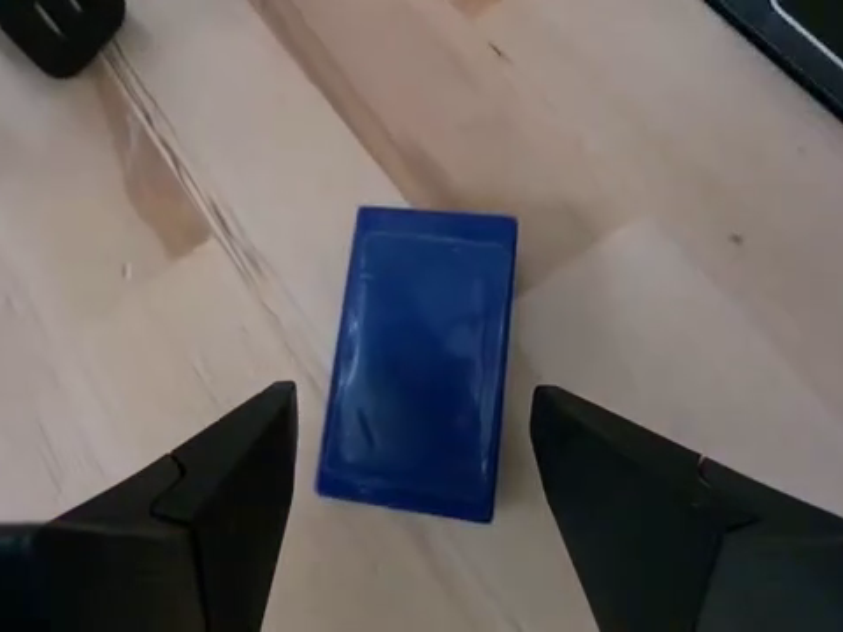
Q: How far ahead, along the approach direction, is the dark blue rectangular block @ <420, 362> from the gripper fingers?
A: around 6mm
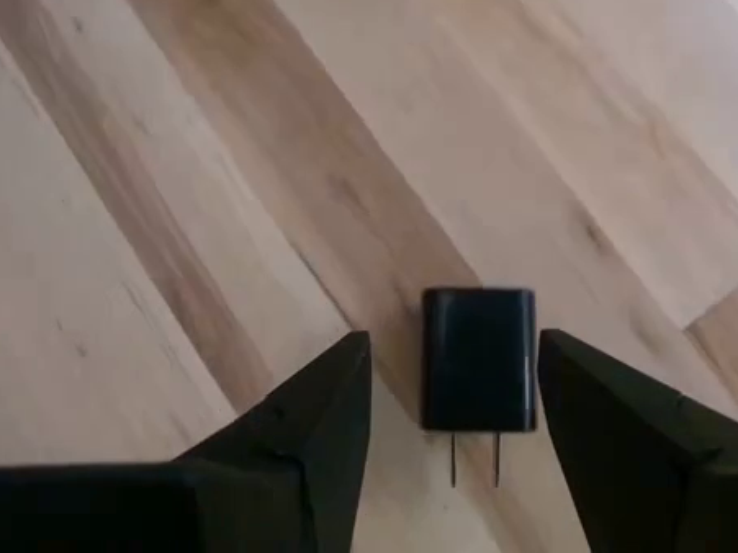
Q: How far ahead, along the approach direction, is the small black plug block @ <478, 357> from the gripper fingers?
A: around 26mm
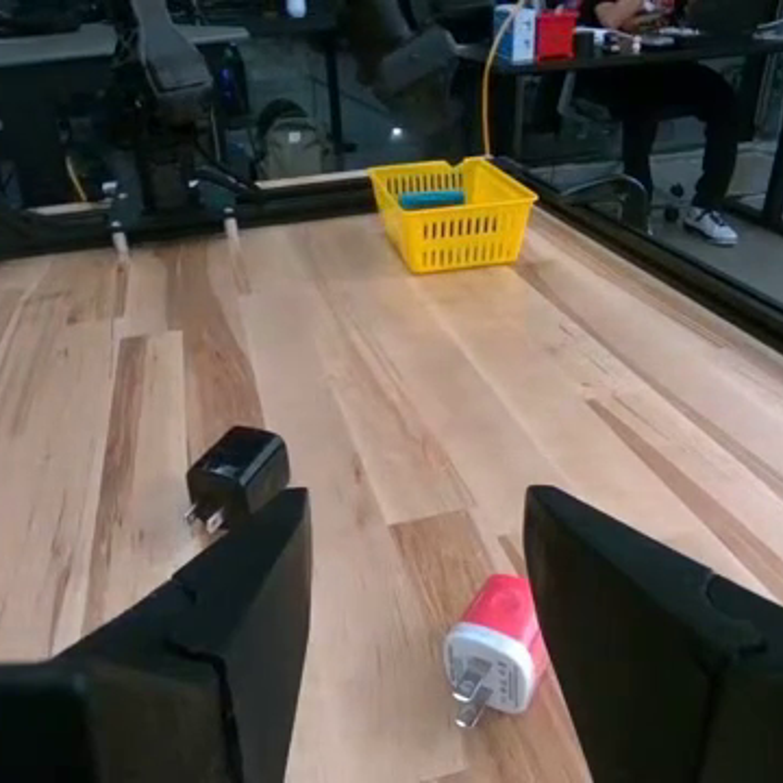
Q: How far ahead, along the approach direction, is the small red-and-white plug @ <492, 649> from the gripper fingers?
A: around 82mm
